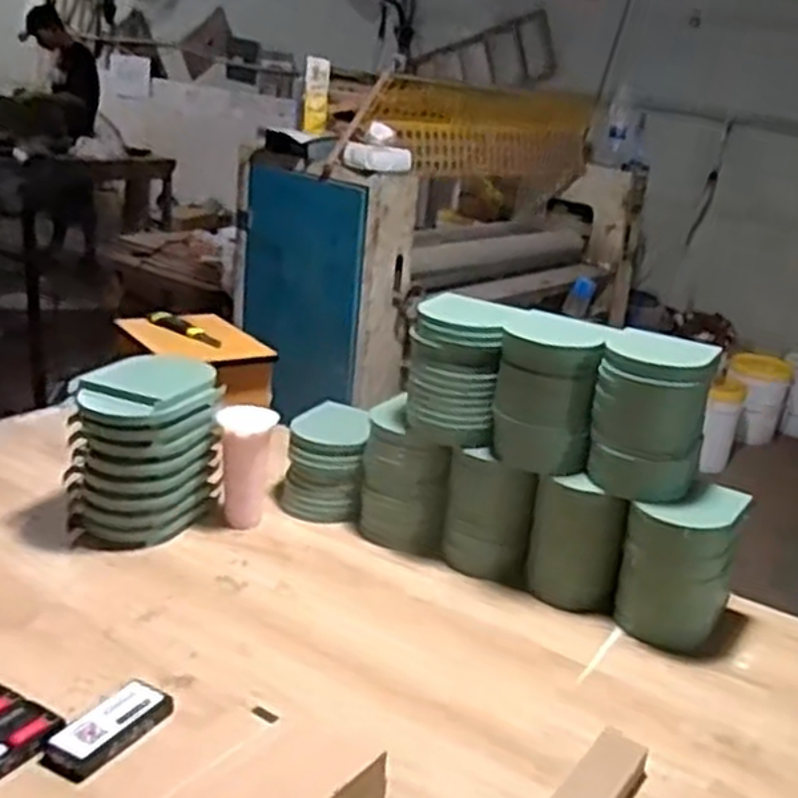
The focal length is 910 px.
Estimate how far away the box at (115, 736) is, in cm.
97.9
